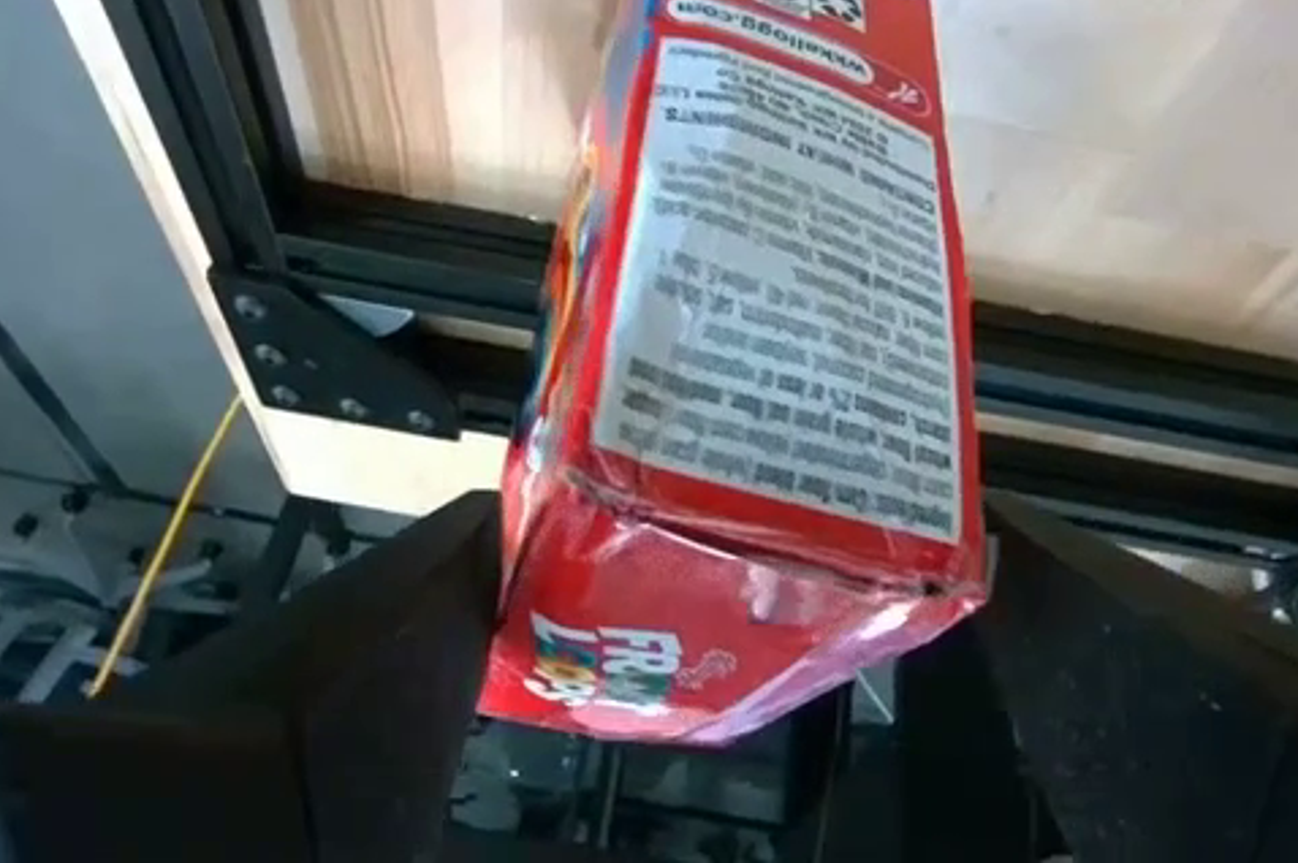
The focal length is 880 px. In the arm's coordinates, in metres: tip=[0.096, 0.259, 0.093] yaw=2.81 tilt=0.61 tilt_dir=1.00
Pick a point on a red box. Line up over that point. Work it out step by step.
Red box: at (748, 541)
Spot straight below the gripper: (747, 535)
Gap right in the picture ≈ 0.000 m
Gap up in the picture ≈ 0.028 m
Picture right, in the arm's axes = (cos(yaw), sin(yaw)) = (cos(2.81), sin(2.81)) = (-0.946, 0.326)
Picture up, in the arm's axes = (-sin(yaw), cos(yaw)) = (-0.326, -0.946)
Move = gap right × picture right + gap up × picture up = 0.000 × (-0.946, 0.326) + 0.028 × (-0.326, -0.946) = (-0.009, -0.026) m
Target = tip + move = (0.096, 0.259) + (-0.009, -0.026) = (0.087, 0.233) m
Distance to move = √((-0.009)² + (-0.026)²) = 0.028 m
Lined up before the move (within 0.02 m)? 0.028 ≥ 0.02, so no
